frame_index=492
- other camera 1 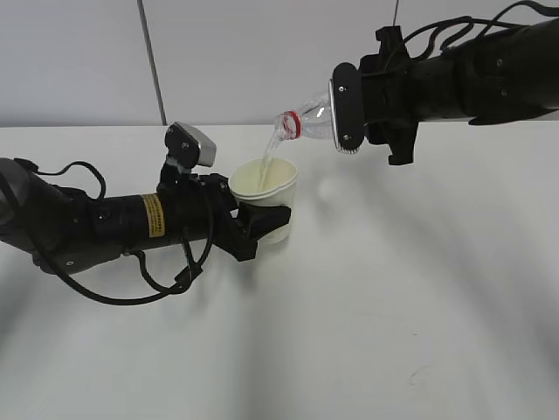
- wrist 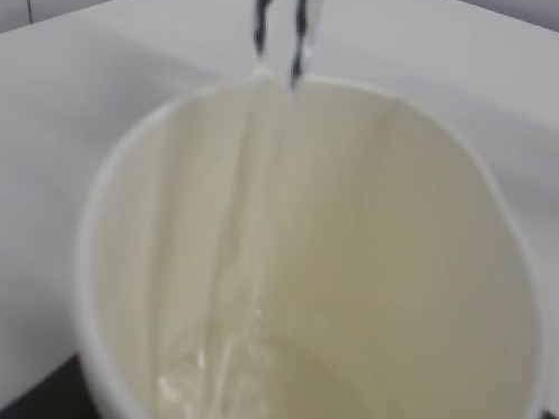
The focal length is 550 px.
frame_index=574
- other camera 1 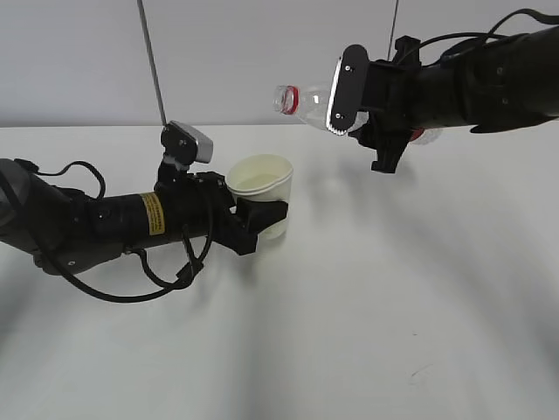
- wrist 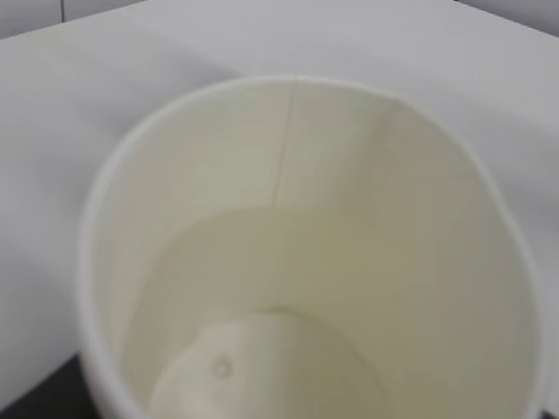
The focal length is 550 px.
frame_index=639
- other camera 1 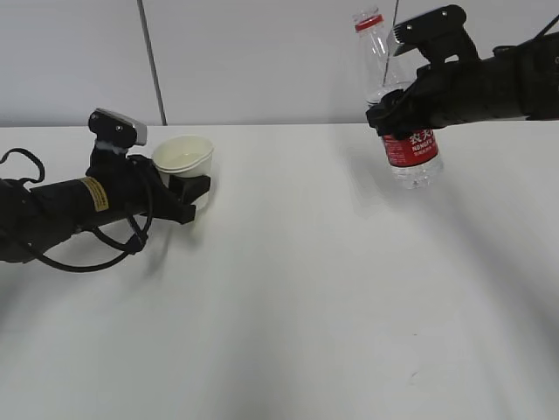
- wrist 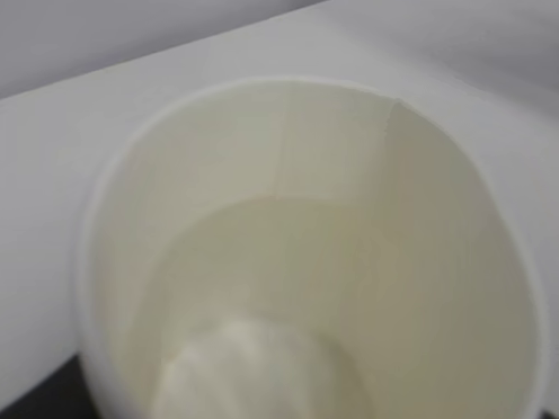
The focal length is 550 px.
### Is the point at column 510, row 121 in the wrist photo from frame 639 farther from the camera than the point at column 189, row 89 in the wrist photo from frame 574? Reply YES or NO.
NO

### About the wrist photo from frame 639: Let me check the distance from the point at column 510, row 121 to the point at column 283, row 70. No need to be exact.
14 cm

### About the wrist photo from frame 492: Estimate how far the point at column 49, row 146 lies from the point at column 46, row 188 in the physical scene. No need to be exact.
4 cm

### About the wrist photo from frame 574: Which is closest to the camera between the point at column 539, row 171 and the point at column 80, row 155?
The point at column 80, row 155

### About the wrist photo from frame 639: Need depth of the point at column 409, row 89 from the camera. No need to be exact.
33 cm

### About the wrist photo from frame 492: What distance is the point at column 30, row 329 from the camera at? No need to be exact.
21 cm

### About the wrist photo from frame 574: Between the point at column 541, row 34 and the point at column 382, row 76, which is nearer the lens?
The point at column 382, row 76

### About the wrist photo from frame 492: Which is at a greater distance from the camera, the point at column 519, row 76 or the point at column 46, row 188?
The point at column 519, row 76

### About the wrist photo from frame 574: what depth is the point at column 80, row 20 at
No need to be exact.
43 cm

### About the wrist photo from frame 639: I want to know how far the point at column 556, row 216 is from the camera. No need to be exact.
26 cm

